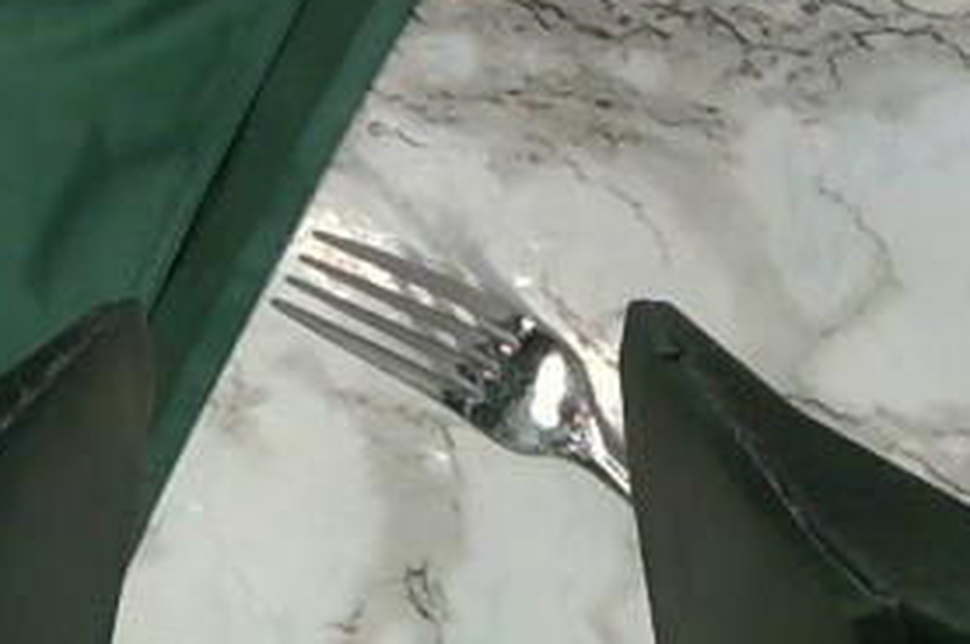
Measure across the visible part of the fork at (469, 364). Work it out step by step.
True size ≈ 2.6 cm
Endpoints: (445, 404), (507, 302)
Size in the image = sqrt((507 - 445)^2 + (404 - 302)^2) = 119 px
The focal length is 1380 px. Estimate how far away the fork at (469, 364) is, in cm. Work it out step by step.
Depth = focal length * true size / size in the image = 1380 * 2.6 / 119 = 30.2 cm
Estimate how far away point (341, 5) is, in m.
0.301
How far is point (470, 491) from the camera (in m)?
0.295
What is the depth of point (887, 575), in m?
0.076
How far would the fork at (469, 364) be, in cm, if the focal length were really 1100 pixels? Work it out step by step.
Depth = focal length * true size / size in the image = 1100 * 2.6 / 119 = 24.0 cm
